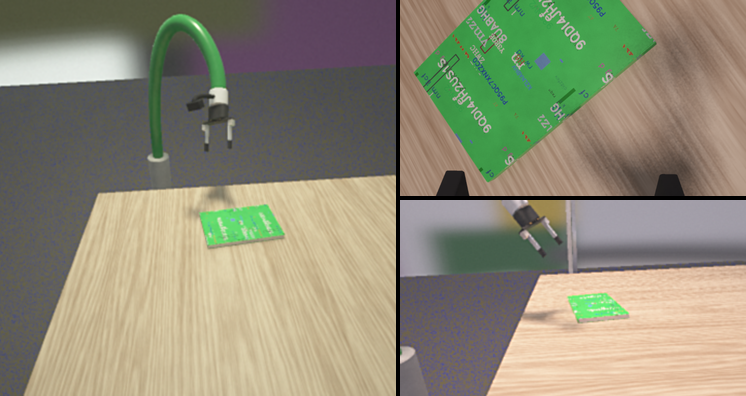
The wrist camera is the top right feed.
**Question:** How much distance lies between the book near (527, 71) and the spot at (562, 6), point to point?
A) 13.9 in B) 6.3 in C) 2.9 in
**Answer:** C) 2.9 in

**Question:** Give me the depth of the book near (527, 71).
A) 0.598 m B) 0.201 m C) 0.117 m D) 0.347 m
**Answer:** D) 0.347 m

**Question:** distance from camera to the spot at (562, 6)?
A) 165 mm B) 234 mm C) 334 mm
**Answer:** C) 334 mm

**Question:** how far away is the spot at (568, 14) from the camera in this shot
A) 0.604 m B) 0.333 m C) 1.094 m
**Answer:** B) 0.333 m

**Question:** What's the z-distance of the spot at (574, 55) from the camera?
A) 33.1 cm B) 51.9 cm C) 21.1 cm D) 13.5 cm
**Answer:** A) 33.1 cm

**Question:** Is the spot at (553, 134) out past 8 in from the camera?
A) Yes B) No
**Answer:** A) Yes

